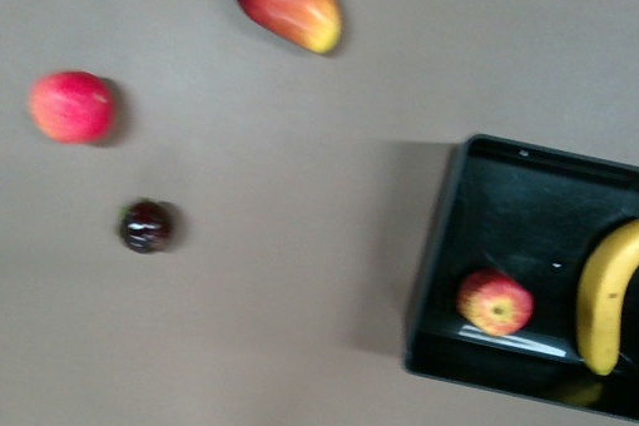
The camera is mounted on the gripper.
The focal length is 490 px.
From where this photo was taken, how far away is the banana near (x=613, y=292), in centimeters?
51.6 cm
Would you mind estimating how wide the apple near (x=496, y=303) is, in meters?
0.080 m
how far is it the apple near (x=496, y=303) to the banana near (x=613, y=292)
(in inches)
5.1 in
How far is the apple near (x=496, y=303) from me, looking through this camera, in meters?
0.506 m
